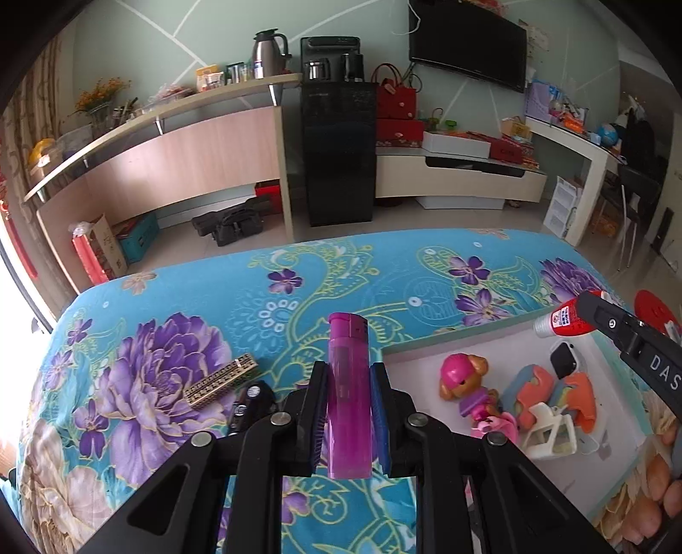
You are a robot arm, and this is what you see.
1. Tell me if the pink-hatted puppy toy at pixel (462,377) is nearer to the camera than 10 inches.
yep
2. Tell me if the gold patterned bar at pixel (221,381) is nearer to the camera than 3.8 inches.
nope
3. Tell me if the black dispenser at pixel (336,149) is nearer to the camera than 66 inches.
yep
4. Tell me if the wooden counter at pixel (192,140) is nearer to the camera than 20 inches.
nope
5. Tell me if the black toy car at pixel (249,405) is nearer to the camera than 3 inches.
nope
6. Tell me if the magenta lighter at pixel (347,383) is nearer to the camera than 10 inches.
yep
